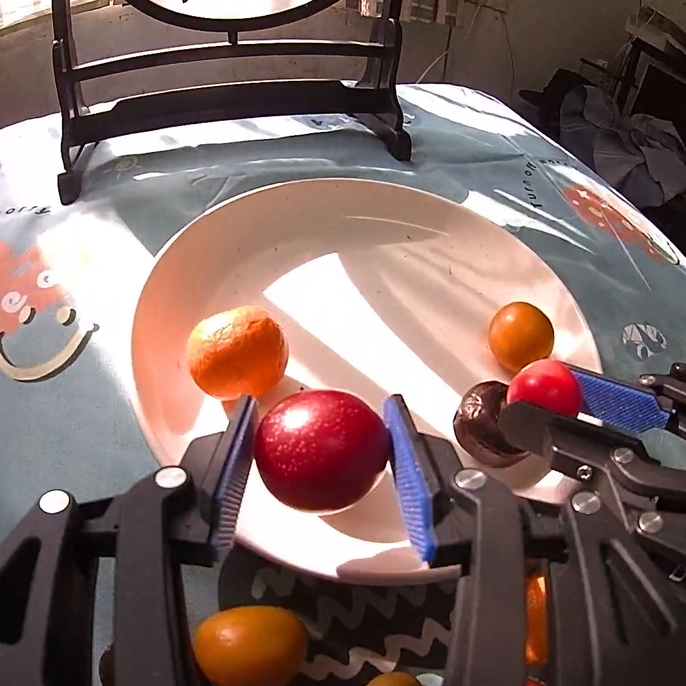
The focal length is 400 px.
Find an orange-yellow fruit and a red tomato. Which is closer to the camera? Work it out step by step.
Orange-yellow fruit: pixel (238, 351), depth ≈ 15.8 cm
Red tomato: pixel (546, 383), depth ≈ 12.4 cm
Compare the depths: 12.4 < 15.8
Answer: red tomato
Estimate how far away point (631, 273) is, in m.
0.282
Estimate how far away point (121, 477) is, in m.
0.156
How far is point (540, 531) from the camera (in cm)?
6.2
